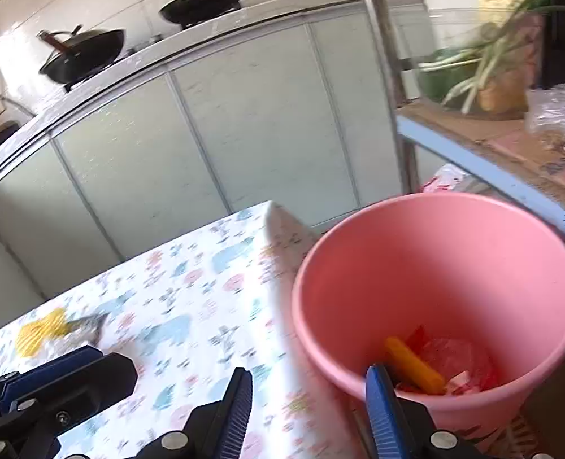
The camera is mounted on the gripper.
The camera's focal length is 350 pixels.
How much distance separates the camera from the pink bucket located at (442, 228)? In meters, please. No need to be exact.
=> 0.32
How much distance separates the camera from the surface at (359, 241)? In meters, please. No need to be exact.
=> 0.33
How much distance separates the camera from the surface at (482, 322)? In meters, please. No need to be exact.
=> 0.34
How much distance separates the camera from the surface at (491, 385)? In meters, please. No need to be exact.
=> 0.32
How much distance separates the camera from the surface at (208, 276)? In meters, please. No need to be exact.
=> 0.35
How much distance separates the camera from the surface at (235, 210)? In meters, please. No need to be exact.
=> 1.08
